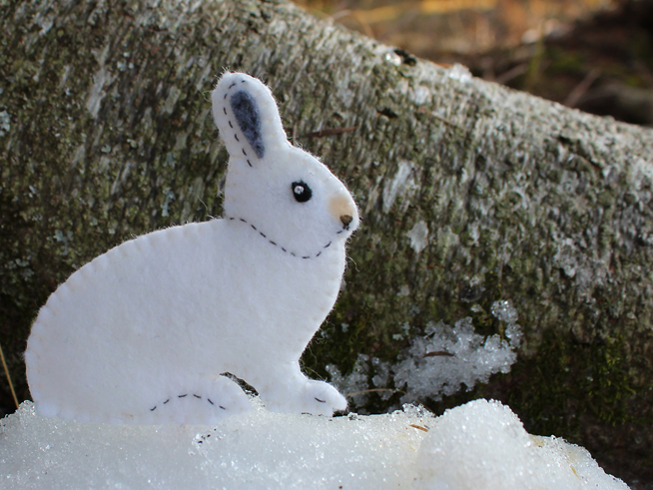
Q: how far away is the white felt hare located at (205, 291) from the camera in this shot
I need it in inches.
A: Around 6.1 in.
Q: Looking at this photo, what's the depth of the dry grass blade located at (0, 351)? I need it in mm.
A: Around 193 mm.
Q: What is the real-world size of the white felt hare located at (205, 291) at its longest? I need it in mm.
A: Around 79 mm.
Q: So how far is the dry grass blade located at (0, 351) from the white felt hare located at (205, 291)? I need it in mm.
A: Around 73 mm.
